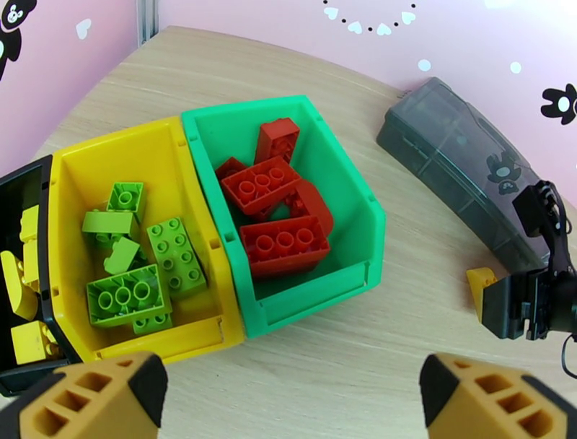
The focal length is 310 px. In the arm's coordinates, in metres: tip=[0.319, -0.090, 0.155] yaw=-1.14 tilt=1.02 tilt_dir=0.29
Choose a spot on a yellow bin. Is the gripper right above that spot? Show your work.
Yellow bin: at (148, 153)
Spot straight below the gripper: (251, 378)
Offset right in the picture ≈ -0.106 m
Offset up in the picture ≈ 0.169 m
Picture right, in the arm's axes = (cos(yaw), sin(yaw)) = (cos(-1.14), sin(-1.14)) = (0.418, -0.909)
Picture up, in the arm's axes = (-sin(yaw), cos(yaw)) = (0.909, 0.418)
Move = offset right * picture right + offset up * picture up = -0.106 * (0.418, -0.909) + 0.169 * (0.909, 0.418) = (0.109, 0.167) m
New position = tip + move = (0.319, -0.090) + (0.109, 0.167) = (0.428, 0.077) m
Distance to move = sqrt(0.109^2 + 0.167^2) = 0.199 m
Lined up (within 0.02 m)? 0.199 >= 0.02, so no
